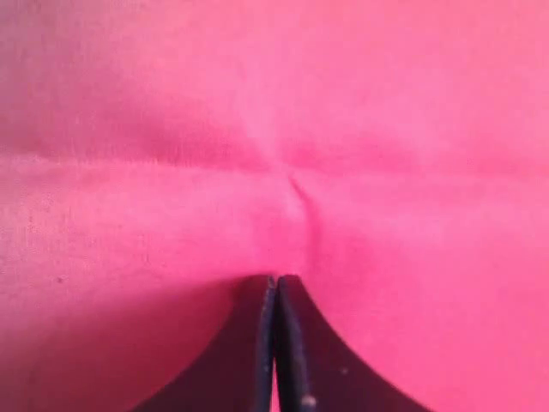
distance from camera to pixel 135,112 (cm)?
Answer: 10.9 cm
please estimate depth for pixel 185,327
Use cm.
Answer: 11.6 cm
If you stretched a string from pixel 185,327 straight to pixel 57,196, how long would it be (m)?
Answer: 0.048 m
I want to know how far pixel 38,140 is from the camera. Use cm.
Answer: 10.6 cm
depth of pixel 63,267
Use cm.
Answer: 10.7 cm
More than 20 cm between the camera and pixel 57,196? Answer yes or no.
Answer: No
